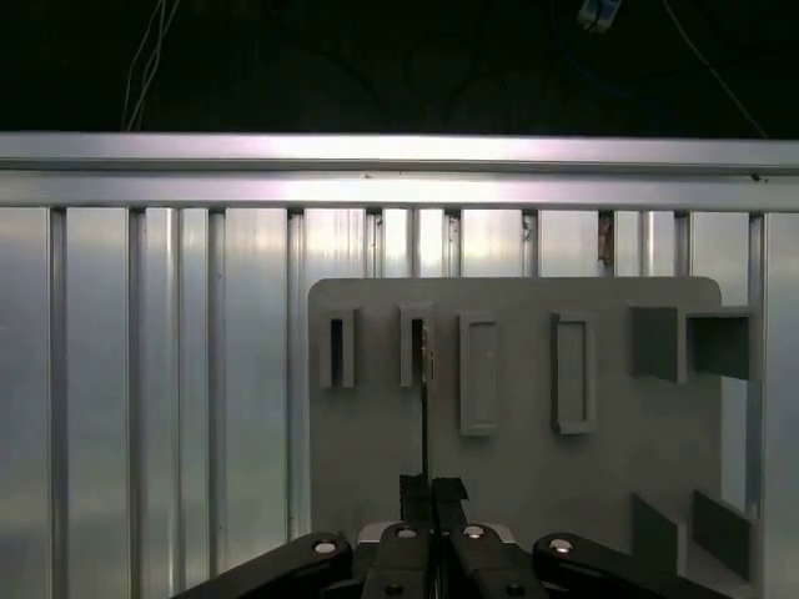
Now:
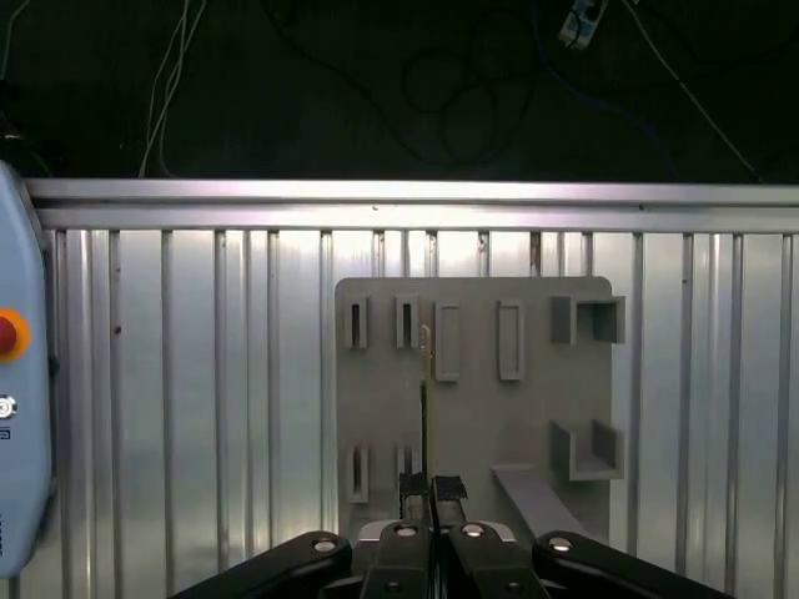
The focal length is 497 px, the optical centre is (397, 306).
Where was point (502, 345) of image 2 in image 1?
[561, 381]
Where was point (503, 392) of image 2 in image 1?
[561, 451]
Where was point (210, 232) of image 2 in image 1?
[122, 211]
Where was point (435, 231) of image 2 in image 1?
[457, 210]
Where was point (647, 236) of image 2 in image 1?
[769, 218]
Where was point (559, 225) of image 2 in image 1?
[641, 201]
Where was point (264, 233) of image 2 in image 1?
[203, 213]
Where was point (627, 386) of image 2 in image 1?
[742, 440]
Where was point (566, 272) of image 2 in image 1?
[651, 271]
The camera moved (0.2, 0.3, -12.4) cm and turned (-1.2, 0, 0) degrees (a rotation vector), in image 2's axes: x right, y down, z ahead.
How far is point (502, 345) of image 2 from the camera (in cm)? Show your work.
Match in image 1: (561, 381)
Lens distortion: small
Corrected for the turn = (561, 381) rotated by (1.2, 0, 0) degrees = (561, 370)
Parallax in x = 561 - 502 = 59 px
Pixels from centre = 561 - 397 = 164 px
Depth = (focal length * move right - pixels from centre * move ahead) / parallax = (497 * 0.2 - 164 * (-12.4)) / 59 = (99.4 - (-2033.6)) / 59 = 2133 / 59 = 36.2 cm
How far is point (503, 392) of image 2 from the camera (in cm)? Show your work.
Match in image 1: (561, 451)
Lens distortion: small
Corrected for the turn = (561, 451) rotated by (1.2, 0, 0) degrees = (560, 440)
Parallax in x = 560 - 503 = 57 px
Pixels from centre = 560 - 397 = 163 px
Depth = (focal length * move right - pixels from centre * move ahead) / parallax = (497 * 0.2 - 163 * (-12.4)) / 57 = (99.4 - (-2021.2)) / 57 = 2120.6 / 57 = 37.2 cm
